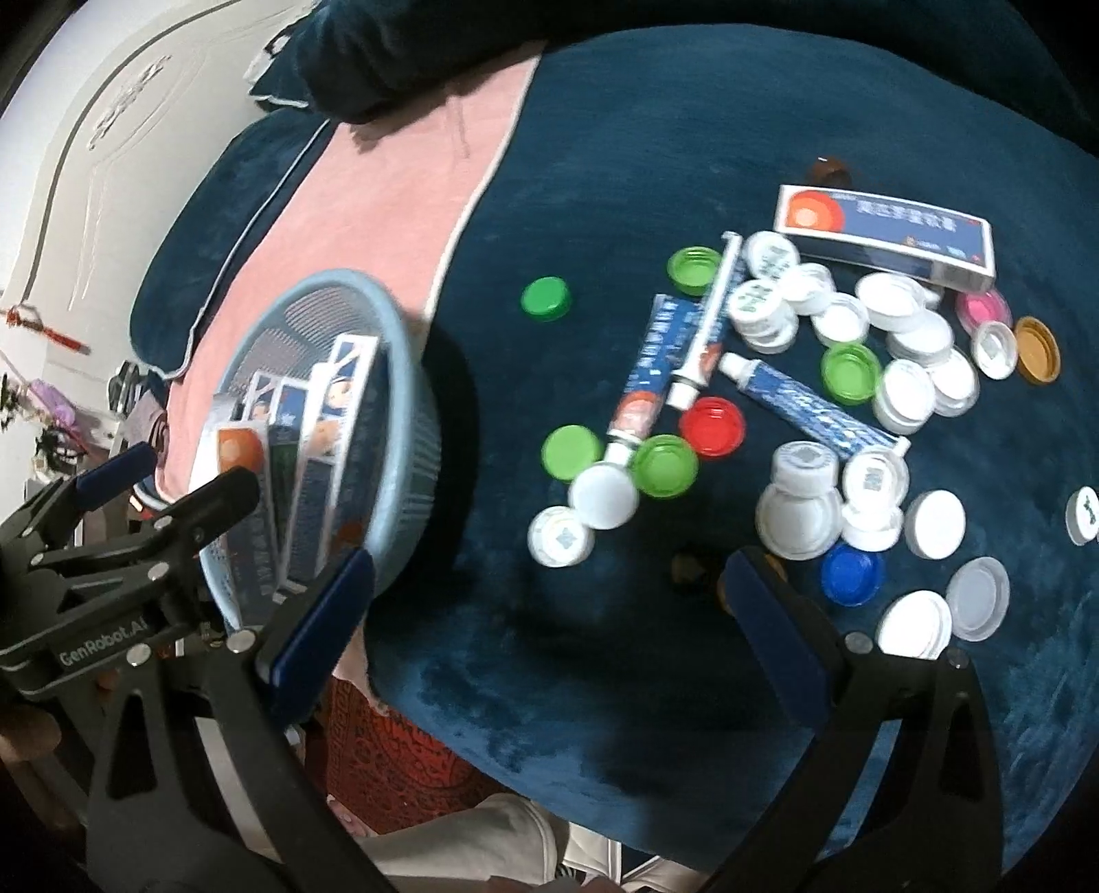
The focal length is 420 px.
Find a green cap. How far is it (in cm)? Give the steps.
Location: (665, 463)
Endpoints: (650, 496), (680, 437)
Size in pixels = √((680 - 650)² + (496 - 437)²) = 66 px
Physical size ≈ 3.1 cm
Distance = focal length · physical size / size in pixels = 420 · 3.1 / 66 = 19.7 cm
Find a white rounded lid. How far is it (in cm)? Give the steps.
Location: (604, 497)
Endpoints: (585, 469), (622, 524)
Size in pixels = √((622 - 585)² + (524 - 469)²) = 66 px
Physical size ≈ 3.1 cm
Distance = focal length · physical size / size in pixels = 420 · 3.1 / 66 = 19.7 cm
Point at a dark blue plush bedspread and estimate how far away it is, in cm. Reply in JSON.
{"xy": [604, 692], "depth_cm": 18.1}
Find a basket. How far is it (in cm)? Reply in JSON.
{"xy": [326, 305], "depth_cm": 26.7}
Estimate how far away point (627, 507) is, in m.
0.190
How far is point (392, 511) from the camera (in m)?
0.177
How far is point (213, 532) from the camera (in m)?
0.102
